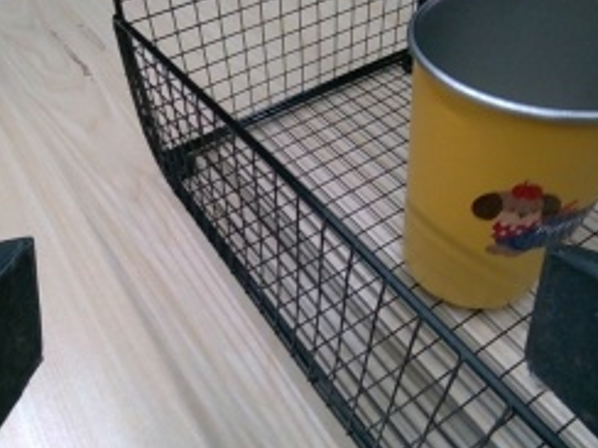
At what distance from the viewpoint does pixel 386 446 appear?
8.30 inches

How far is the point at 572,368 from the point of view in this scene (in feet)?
0.29

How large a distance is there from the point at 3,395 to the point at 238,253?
0.20 m

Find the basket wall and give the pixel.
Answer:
[263, 219]

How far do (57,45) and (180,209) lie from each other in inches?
9.05

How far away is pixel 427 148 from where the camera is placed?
0.19 meters

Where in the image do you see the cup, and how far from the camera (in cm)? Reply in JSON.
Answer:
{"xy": [520, 145], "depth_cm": 16.5}

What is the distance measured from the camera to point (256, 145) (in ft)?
0.57

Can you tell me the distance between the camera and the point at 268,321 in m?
0.25

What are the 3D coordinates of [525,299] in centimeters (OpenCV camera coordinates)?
(10.0, 3.4, 25.4)

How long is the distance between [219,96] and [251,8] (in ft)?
0.41

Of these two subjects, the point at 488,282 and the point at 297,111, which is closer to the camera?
the point at 488,282

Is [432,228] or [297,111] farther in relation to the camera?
[297,111]

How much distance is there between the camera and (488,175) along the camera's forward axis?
7.06 inches

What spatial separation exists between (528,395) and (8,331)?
209 mm

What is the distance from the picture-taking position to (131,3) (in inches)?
18.35

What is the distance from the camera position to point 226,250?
271 mm

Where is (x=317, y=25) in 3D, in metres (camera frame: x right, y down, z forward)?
(0.014, -0.157, 0.424)

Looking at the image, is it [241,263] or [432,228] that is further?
[241,263]
